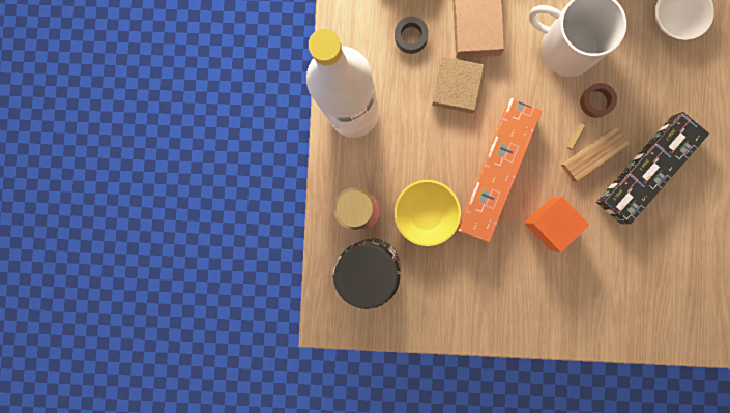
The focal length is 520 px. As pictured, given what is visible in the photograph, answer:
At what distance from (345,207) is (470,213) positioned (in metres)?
0.19

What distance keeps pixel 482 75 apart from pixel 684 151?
307mm

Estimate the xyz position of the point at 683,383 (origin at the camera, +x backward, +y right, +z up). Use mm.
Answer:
(-1621, 1015, -564)

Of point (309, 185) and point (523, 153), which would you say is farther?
point (309, 185)

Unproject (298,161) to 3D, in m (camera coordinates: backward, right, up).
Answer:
(-1.730, -0.218, 0.147)

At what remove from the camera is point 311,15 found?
5.717 feet

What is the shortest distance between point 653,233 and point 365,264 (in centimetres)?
44.4

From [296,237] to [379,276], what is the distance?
1126 millimetres

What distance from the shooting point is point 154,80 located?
5.817 ft

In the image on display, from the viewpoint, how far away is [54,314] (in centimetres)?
177.2

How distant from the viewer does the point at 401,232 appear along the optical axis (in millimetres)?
743

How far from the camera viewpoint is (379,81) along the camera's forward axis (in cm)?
78.5

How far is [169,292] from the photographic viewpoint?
1.75 m

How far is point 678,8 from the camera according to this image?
75.2cm

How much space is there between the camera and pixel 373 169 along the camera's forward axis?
78.1 centimetres
